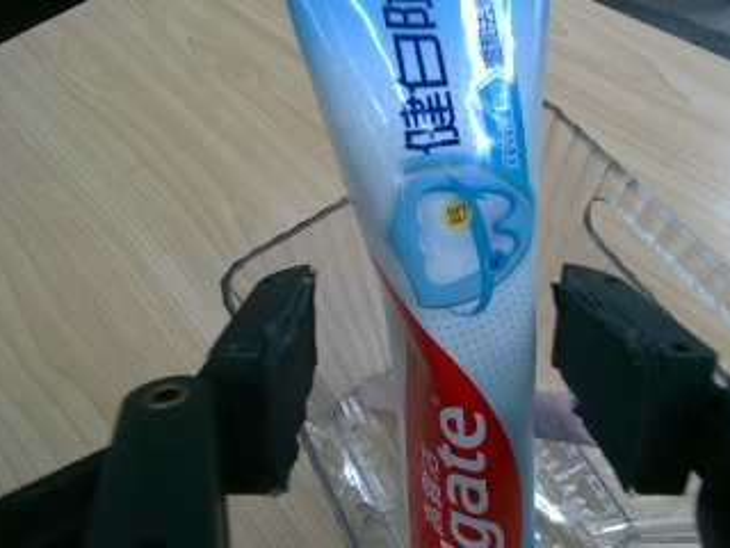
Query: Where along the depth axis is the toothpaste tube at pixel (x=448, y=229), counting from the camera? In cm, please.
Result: 9.1 centimeters
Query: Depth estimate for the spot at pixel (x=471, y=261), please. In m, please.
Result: 0.092 meters
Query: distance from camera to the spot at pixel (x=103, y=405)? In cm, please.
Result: 21.8 centimeters
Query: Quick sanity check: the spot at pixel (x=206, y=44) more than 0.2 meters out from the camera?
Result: yes
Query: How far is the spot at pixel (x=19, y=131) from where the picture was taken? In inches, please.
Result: 12.5 inches
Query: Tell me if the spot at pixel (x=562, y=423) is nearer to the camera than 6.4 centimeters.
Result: no
